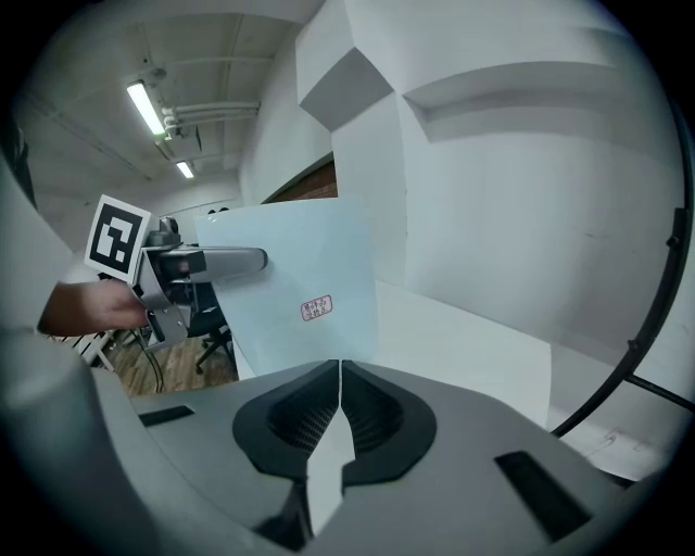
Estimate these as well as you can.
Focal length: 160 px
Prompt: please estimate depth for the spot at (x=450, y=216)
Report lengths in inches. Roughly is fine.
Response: Maybe 22 in.

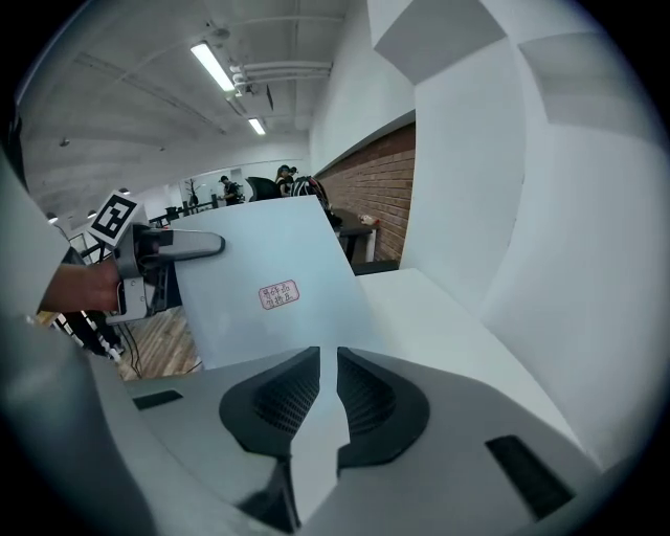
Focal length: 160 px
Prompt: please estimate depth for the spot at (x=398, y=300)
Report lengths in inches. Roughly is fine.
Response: Maybe 17 in.

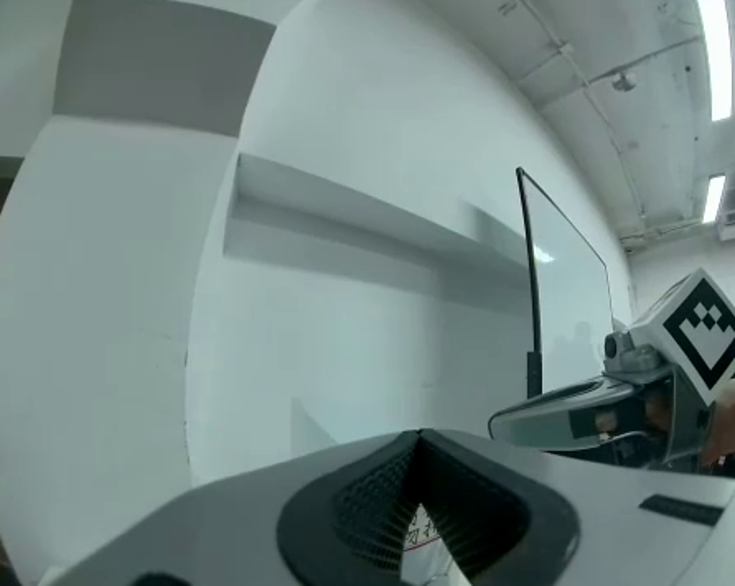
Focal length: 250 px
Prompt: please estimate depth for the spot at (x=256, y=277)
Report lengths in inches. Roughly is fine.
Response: Maybe 22 in.

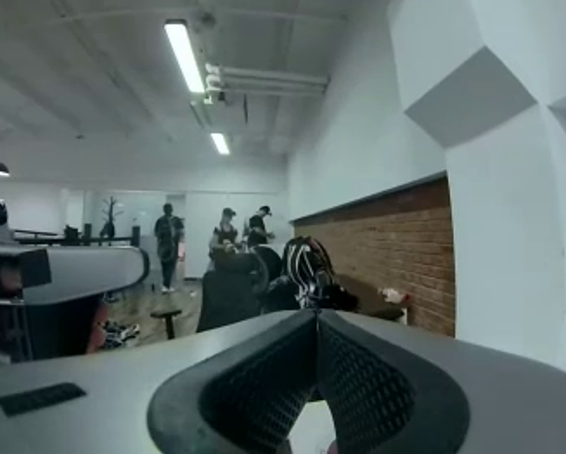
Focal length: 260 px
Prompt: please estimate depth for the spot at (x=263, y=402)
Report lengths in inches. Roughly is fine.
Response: Maybe 3 in.

